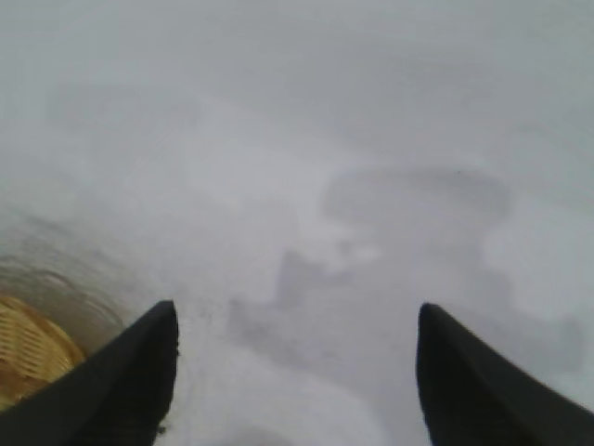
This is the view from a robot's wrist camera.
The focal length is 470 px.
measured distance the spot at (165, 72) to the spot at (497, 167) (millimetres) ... 188
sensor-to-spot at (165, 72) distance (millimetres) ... 276
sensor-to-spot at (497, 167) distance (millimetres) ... 227
